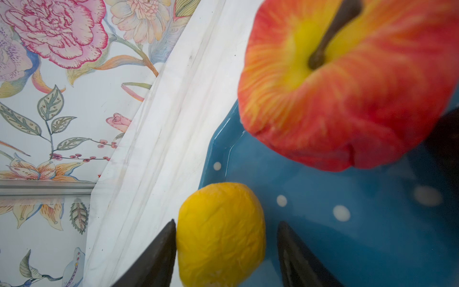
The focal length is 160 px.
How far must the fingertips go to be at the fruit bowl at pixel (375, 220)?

74mm.

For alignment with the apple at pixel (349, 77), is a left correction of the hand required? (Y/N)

N.

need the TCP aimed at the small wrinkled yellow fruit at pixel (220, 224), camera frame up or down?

Up.

